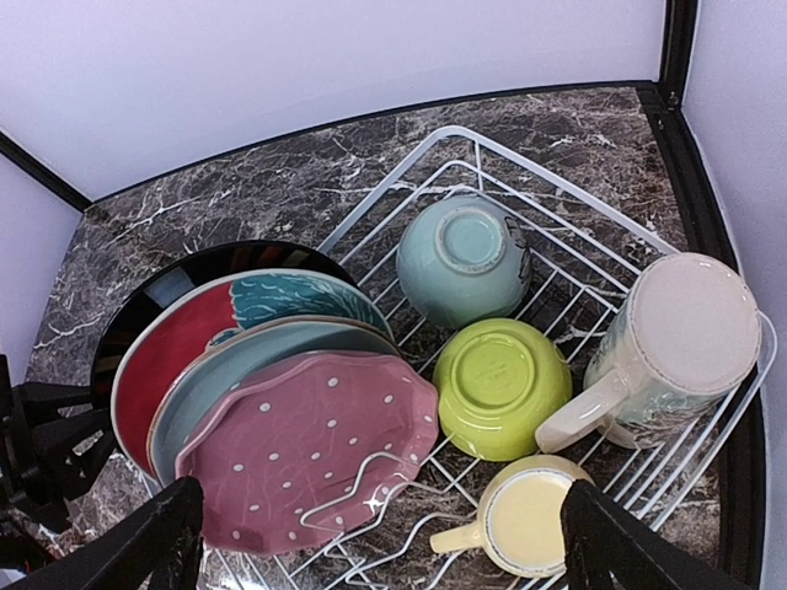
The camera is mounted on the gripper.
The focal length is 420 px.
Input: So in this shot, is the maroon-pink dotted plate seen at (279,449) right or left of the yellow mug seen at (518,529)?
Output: left
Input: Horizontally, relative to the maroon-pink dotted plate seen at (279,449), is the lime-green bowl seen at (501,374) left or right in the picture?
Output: right
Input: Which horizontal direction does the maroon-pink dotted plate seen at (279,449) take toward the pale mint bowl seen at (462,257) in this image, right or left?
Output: right
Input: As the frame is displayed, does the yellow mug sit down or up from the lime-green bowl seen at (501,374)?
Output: down
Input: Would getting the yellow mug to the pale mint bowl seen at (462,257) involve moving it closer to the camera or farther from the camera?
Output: farther
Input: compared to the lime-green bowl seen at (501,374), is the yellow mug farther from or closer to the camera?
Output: closer
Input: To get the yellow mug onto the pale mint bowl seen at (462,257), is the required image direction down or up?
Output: up
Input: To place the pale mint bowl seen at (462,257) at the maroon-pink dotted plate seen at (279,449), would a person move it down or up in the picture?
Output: down
